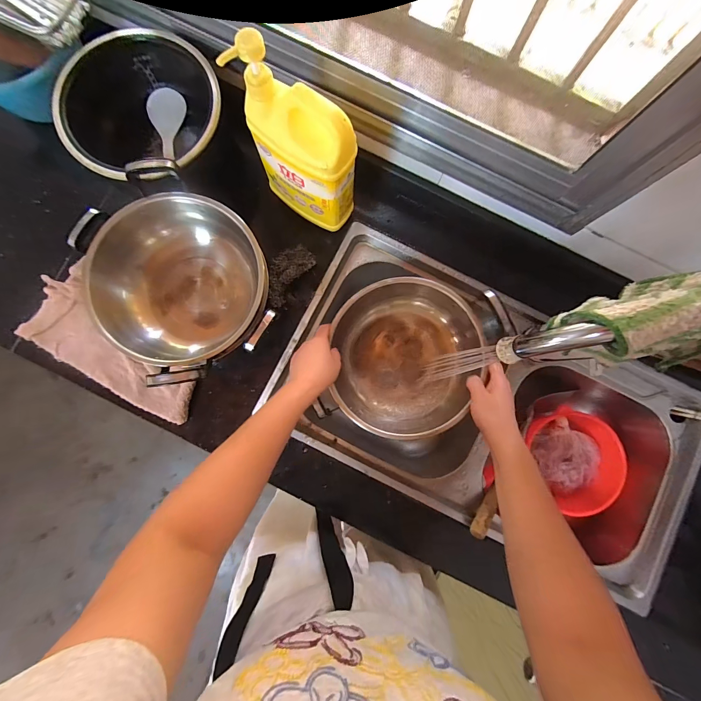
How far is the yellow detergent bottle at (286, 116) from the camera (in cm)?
45.4
